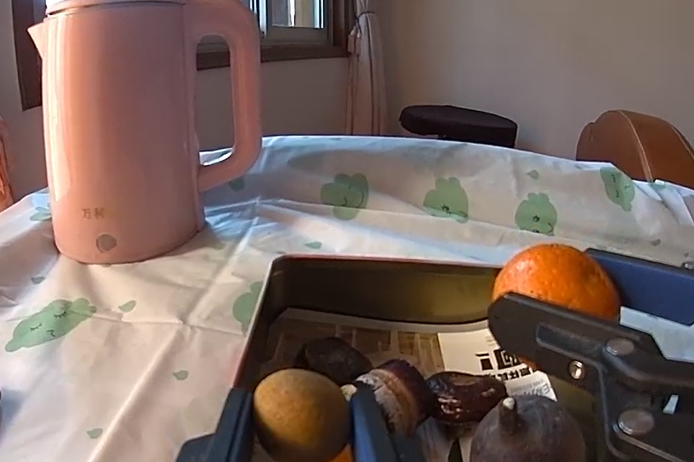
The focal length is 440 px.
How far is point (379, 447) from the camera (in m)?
0.091
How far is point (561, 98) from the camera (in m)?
1.939
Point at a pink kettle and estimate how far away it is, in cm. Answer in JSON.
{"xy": [118, 57], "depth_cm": 26.1}
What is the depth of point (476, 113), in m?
2.031
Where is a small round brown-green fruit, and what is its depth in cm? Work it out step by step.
Pixel: (298, 408)
Endpoints: (255, 422), (349, 413)
Size in pixels = √((349 - 255)² + (422 - 413)²) = 94 px
Actual size ≈ 2.3 cm
Distance from the camera = focal length × actual size / size in pixels = 440 × 2.3 / 94 = 10.8 cm
